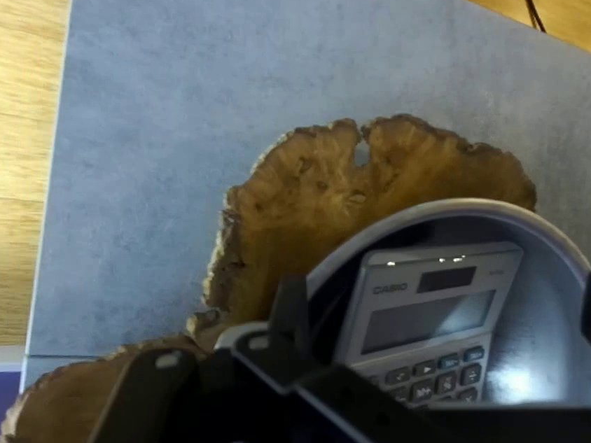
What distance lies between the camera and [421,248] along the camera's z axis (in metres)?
0.211

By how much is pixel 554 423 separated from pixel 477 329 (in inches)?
6.72

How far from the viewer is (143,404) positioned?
0.317ft

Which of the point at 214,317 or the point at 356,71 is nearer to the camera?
the point at 214,317

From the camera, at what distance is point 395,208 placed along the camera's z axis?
0.244 meters

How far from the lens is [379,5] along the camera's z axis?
0.936 feet

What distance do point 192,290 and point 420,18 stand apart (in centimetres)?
19.8

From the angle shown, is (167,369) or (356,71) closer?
(167,369)

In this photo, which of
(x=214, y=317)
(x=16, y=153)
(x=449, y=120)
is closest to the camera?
(x=214, y=317)

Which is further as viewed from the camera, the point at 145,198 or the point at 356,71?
the point at 356,71

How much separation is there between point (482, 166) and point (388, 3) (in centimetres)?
10.9

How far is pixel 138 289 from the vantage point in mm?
256

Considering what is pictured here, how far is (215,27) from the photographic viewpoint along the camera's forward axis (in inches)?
10.17

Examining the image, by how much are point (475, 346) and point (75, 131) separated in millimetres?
215

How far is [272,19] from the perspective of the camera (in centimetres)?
26.7

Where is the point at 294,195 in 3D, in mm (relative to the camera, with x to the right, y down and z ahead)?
(0, -11, 227)

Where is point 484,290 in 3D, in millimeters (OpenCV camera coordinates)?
(91, 33, 239)

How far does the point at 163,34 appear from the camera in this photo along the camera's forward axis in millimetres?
251

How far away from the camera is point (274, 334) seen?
120 mm

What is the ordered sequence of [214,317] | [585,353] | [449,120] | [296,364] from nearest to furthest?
[296,364] < [214,317] < [585,353] < [449,120]

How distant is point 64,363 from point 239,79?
0.158 metres

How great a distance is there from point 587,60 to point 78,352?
0.358 m

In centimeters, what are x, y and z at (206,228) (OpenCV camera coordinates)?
(-4.4, 0.4, 26.4)
